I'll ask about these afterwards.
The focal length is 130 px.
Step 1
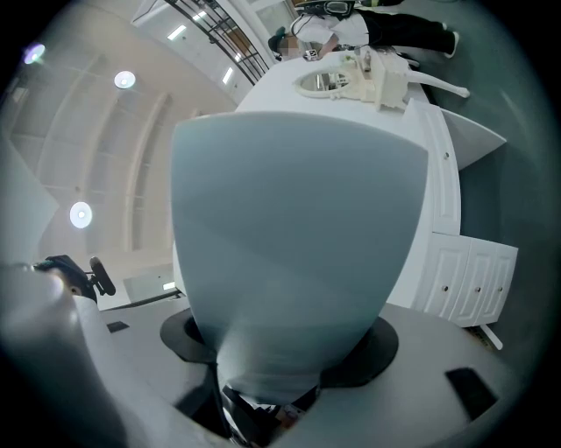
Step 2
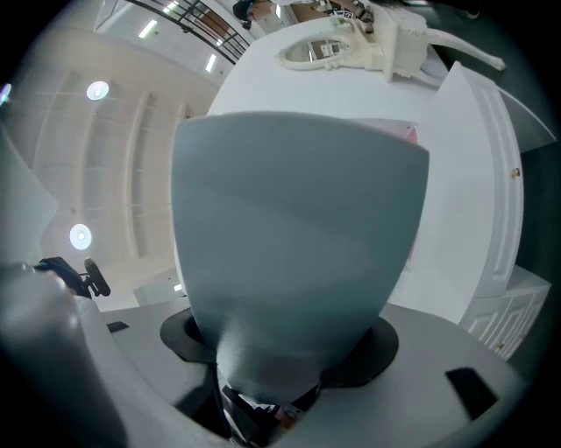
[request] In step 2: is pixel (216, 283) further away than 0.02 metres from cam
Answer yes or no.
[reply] Yes
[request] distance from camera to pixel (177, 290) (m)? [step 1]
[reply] 2.19 metres
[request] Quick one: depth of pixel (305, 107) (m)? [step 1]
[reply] 1.13 metres
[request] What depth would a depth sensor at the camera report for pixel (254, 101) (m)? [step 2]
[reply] 0.96 metres
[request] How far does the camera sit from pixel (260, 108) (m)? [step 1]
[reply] 1.38 metres
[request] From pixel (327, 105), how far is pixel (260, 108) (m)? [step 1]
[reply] 0.86 metres
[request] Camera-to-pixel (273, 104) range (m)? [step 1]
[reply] 1.30 metres
